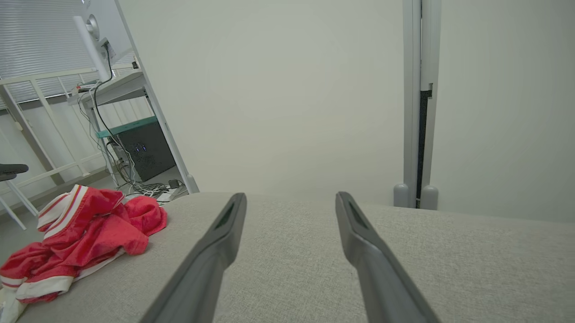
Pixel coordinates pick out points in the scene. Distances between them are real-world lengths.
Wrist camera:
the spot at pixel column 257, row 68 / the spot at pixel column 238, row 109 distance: 166 millimetres.
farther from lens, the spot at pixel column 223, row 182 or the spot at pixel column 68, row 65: The spot at pixel column 68, row 65.
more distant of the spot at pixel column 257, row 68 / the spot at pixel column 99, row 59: The spot at pixel column 99, row 59.
